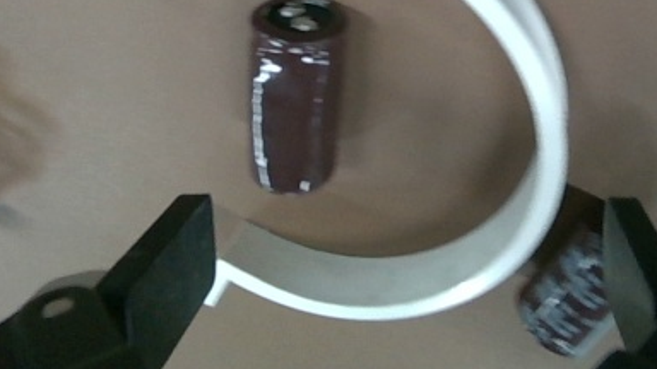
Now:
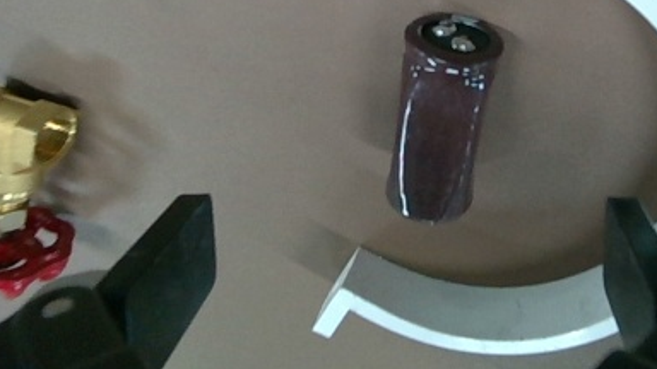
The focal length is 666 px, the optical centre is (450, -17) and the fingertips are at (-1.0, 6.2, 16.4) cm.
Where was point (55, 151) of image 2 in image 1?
out of view
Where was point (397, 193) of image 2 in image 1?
[255, 167]
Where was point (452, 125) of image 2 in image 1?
[301, 102]
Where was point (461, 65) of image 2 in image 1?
[303, 44]
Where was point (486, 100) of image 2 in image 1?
[341, 77]
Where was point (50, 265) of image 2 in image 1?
out of view
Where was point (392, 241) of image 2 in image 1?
[273, 214]
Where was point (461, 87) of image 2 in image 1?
[305, 66]
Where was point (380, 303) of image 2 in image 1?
[258, 273]
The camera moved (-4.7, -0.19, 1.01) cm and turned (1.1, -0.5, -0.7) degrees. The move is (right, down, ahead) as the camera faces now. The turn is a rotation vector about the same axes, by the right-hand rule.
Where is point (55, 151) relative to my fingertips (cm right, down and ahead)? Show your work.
Match in image 1: out of view, so can't triangulate
Estimated depth ≈ 25.0 cm
Right of the camera ≈ -15.0 cm
Down from the camera ≈ 6.4 cm
Offset = (right, down, depth) - fingertips = (-15.0, 6.4, 25.0) - (-1.0, 6.2, 16.4) = (-14.0, 0.2, 8.6) cm
Between the fingers? no
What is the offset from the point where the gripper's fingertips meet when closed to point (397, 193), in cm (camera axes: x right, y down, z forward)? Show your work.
Match in image 1: (255, 167)
Lens distortion: small
Corrected for the turn = (255, 167) rotated by (-1.1, 0.5, 0.7) degrees = (258, 178)
Shift in x = 258 - 397 = -139 px
Pixels from centre = 258 - 450 = -192 px
Depth = (focal length · move right - pixels from centre · move ahead) / shift = (666 · (-4.7) - (-192) · 1.01) / (-139) = (-3130.2 - (-193.92)) / (-139) = -2936.28 / (-139) = 21.1 cm
Right of the camera = (x - centre x) · depth / focal length = (397 - 450) · 21.1 / 666 = -1.7 cm
Down from the camera = (y - centre y) · depth / focal length = (193 - (-17)) · 21.1 / 666 = 6.7 cm
Offset = (right, down, depth) - fingertips = (-1.7, 6.7, 21.1) - (-1.0, 6.2, 16.4) = (-0.7, 0.5, 4.7) cm
Between the fingers? no
